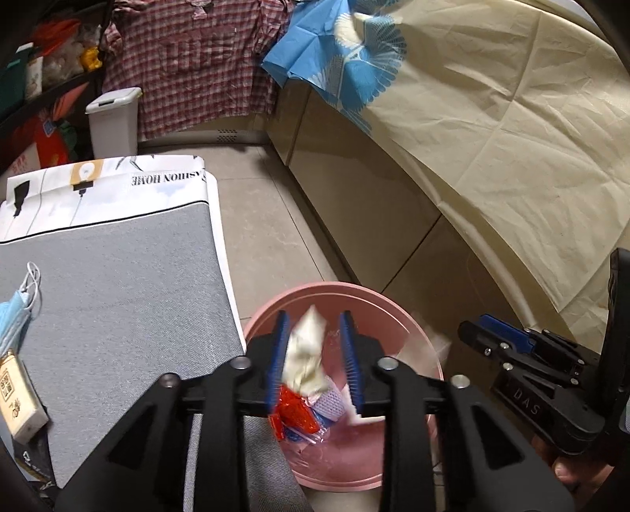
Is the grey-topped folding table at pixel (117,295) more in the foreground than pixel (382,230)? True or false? True
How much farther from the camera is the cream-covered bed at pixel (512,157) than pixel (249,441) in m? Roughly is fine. 0.07
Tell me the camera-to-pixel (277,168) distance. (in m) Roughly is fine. 1.03
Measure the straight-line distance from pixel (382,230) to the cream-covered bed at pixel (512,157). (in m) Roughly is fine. 0.31
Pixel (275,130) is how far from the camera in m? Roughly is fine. 0.94
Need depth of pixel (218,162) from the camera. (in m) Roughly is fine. 0.95
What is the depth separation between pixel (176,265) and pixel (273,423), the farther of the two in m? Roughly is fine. 0.15
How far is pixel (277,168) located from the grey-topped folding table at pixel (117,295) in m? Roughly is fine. 0.97
